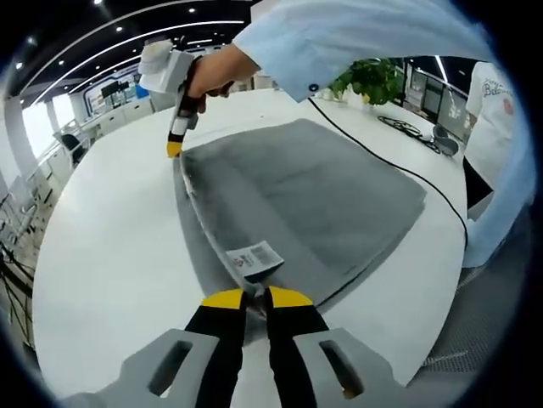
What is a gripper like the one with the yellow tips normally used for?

It is used to grasp and move objects.

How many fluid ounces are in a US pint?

16 US fluid ounces

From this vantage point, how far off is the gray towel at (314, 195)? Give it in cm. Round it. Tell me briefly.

Roughly 23 centimetres from the viewpoint.

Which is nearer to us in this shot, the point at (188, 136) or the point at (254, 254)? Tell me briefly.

The point at (254, 254), it seems.

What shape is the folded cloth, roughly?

Roughly rectangular

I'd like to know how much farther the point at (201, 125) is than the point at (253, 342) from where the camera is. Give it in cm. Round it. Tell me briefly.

Looks like 35 centimetres.

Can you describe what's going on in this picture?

Two grippers with yellow tips, one of them held by a person in a light blue sleeve, are handling a piece of folded fabric on a white table in an office-like room.

